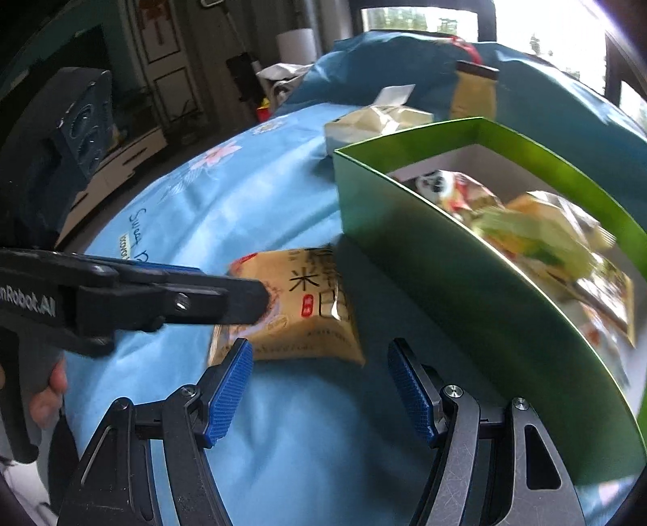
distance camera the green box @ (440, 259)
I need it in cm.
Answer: 11.0
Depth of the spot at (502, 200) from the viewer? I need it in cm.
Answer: 21.5
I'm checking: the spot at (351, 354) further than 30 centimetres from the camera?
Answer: No.
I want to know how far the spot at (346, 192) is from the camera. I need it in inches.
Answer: 6.3
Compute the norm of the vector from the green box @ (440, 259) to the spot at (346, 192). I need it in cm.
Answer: 8.0
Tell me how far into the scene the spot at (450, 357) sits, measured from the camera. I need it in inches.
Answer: 4.8
